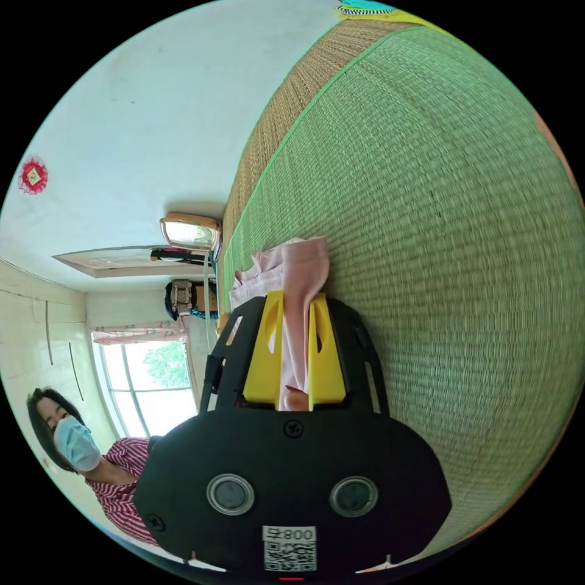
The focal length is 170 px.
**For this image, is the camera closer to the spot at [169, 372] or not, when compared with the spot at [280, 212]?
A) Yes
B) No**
B

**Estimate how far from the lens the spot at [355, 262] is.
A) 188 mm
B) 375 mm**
A

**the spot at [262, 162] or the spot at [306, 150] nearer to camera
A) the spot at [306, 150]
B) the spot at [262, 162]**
A

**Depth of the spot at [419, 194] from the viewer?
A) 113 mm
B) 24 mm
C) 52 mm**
A

